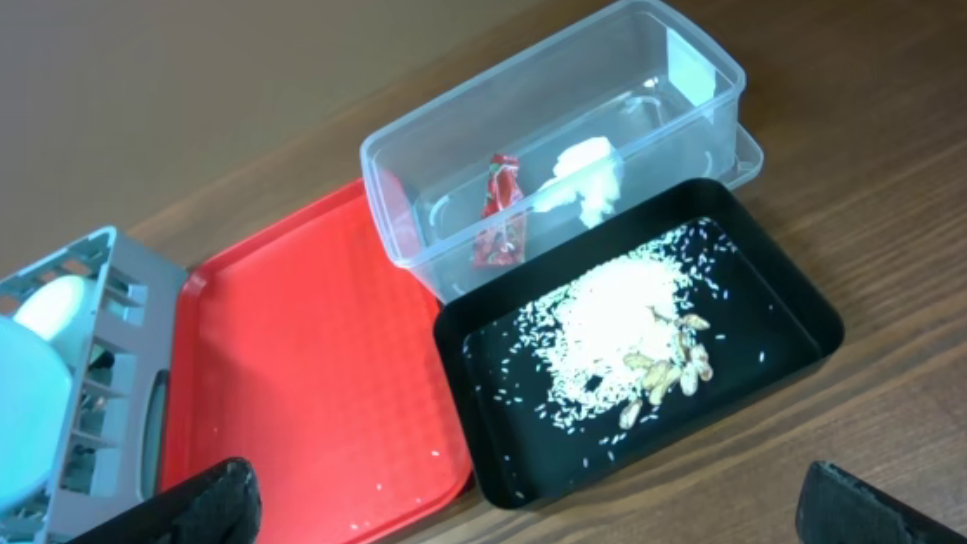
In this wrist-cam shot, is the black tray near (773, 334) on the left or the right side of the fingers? right
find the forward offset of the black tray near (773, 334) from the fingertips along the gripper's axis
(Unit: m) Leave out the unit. 0.288
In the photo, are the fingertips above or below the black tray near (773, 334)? below
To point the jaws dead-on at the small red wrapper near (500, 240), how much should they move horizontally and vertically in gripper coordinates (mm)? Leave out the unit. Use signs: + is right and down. (-24, 89)
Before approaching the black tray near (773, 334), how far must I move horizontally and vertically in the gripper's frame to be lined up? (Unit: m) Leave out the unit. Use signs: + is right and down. (0.178, 0.137)
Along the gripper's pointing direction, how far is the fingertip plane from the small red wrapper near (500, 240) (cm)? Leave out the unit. 35.4
